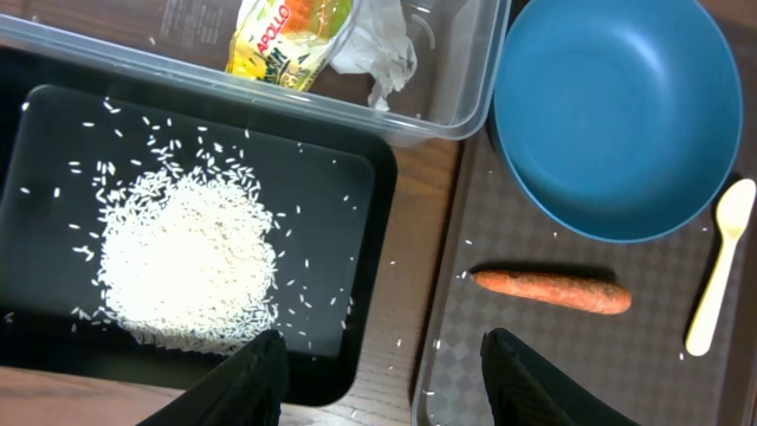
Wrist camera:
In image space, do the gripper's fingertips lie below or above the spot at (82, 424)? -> The gripper's fingertips appear above the spot at (82, 424) in the shot.
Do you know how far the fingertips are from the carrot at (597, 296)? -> Estimated at 10.4 in.
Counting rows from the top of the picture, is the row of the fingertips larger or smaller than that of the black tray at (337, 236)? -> The row number is larger for the fingertips.
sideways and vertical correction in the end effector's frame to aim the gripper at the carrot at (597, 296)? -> The gripper should go 6.6 in right and 4.6 in down.
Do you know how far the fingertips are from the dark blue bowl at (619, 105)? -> Estimated at 13.2 in.
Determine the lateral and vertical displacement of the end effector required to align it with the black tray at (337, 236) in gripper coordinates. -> Shift 1.3 in left and 2.8 in down.
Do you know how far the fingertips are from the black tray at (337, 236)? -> Estimated at 7.9 in.
